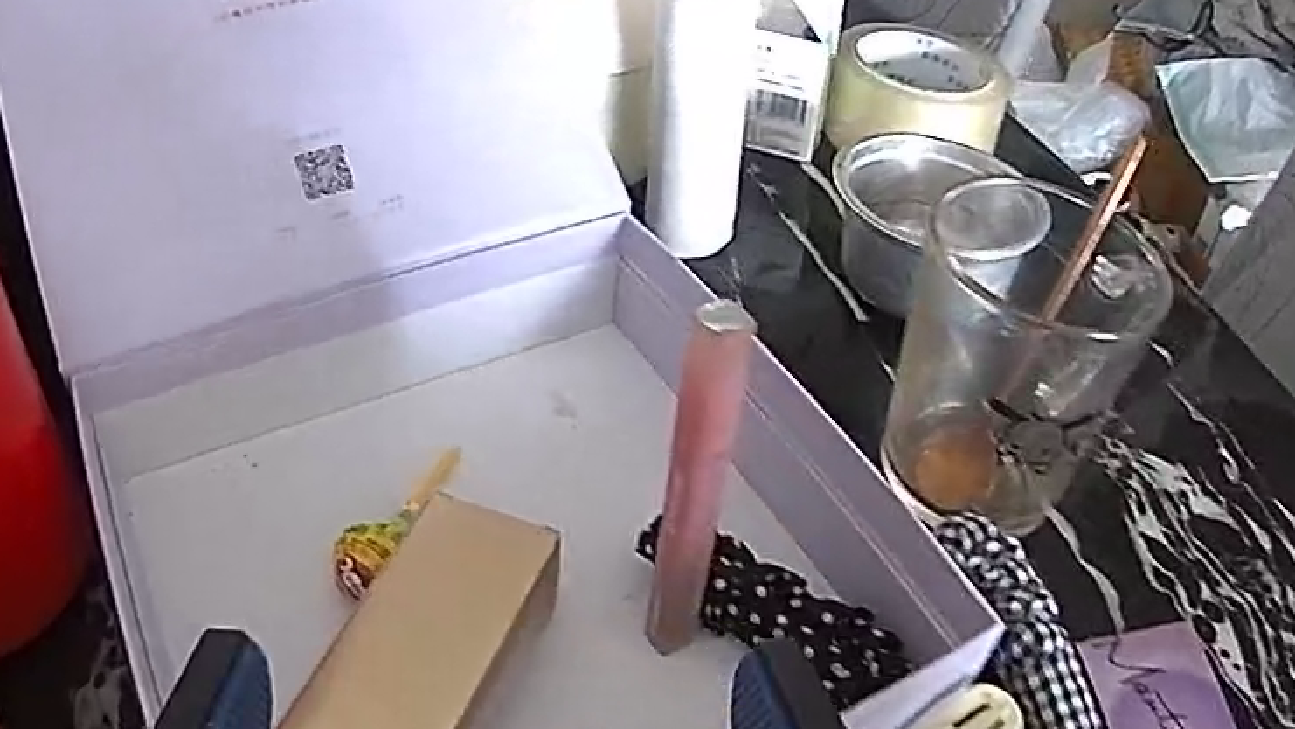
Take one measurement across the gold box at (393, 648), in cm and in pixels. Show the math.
Real size: about 4.3 cm
Edge pixels: (346, 623), (480, 695)
Size in the image = sqrt((480 - 346)^2 + (695 - 623)^2) = 152 px
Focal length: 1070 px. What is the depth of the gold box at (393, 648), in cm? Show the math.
Distance = focal length * real size / size in the image = 1070 * 4.3 / 152 = 30.3 cm
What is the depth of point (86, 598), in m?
0.355
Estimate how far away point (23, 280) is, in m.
0.392
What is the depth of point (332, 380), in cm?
40.4
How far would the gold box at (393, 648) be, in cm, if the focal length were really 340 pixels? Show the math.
Distance = focal length * real size / size in the image = 340 * 4.3 / 152 = 9.6 cm
